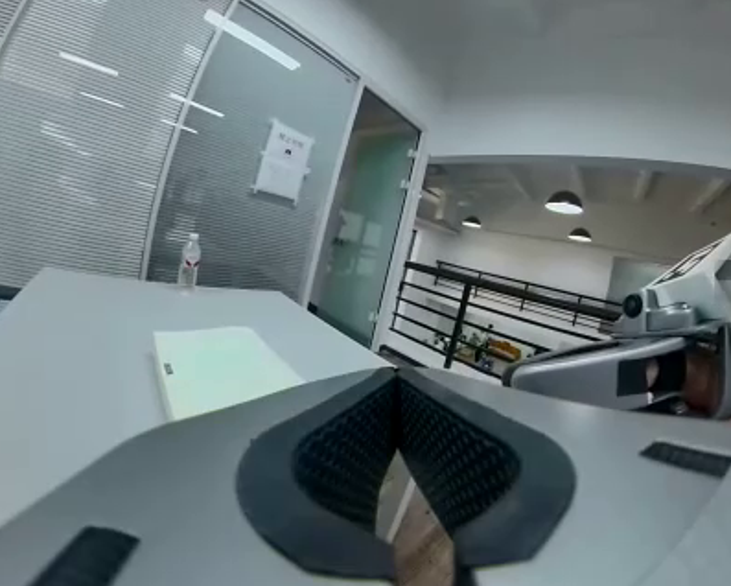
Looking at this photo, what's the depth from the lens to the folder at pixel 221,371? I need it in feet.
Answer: 1.6 ft
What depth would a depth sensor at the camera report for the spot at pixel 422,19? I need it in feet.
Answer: 6.2 ft
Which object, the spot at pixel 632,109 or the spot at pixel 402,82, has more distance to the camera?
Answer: The spot at pixel 402,82
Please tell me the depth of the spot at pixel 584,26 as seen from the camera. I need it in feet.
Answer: 4.3 ft
